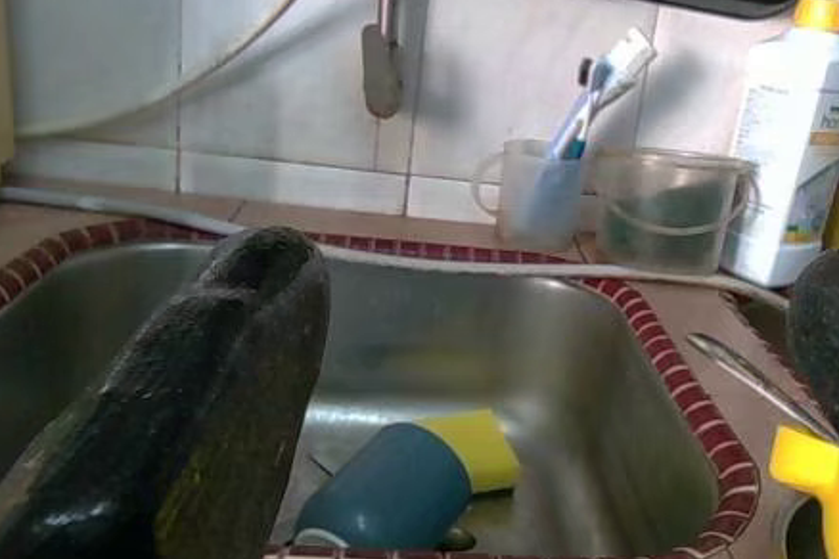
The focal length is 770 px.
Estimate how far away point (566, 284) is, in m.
0.608
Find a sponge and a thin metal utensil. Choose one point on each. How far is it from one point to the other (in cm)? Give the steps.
Sponge: pixel (472, 433), depth ~ 60.4 cm
Thin metal utensil: pixel (730, 360), depth ~ 46.8 cm
Offset in the image plane ~ 18.4 cm
Depth offset = 60.4 - 46.8 = 13.6 cm
Straight-line distance = sqrt(offset in the image plane**2 + depth offset**2) = sqrt(18.4**2 + 13.6**2) = 22.9 cm
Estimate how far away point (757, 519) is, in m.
0.337
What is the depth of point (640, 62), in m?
0.583
